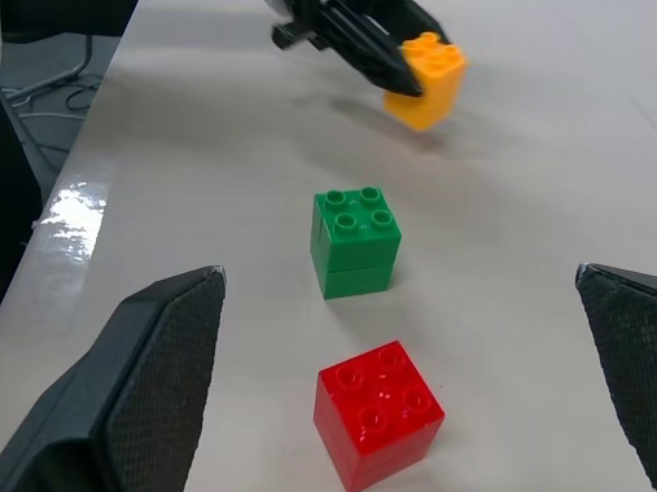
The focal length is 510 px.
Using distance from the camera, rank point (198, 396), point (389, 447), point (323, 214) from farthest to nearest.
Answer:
point (323, 214), point (389, 447), point (198, 396)

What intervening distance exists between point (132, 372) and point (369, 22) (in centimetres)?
24.1

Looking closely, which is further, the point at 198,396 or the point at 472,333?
the point at 472,333

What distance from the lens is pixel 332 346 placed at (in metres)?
0.22

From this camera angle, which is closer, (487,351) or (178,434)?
(178,434)

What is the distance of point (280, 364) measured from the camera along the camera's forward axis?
0.21m

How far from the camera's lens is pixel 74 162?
0.941 ft

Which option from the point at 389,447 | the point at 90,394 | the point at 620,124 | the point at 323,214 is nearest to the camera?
the point at 90,394

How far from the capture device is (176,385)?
78 mm

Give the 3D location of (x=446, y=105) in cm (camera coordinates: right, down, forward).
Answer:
(6.5, -7.8, 27.6)

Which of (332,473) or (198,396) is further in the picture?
(332,473)

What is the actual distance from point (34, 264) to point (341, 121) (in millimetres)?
192

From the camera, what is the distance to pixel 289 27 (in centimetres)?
28.0

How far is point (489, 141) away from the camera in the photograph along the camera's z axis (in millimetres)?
329

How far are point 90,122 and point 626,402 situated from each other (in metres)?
0.32

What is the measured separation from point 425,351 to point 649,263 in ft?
0.47

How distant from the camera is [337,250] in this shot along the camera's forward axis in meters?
0.21

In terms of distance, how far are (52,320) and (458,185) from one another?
0.22 meters

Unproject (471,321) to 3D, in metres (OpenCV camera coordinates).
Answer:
(0.066, 0.035, 0.234)

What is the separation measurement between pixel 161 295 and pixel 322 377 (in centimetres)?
9.4

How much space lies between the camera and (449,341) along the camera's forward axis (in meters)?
0.23

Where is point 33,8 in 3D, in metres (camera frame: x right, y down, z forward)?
(-0.498, -0.402, 0.864)

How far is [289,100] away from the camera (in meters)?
0.34
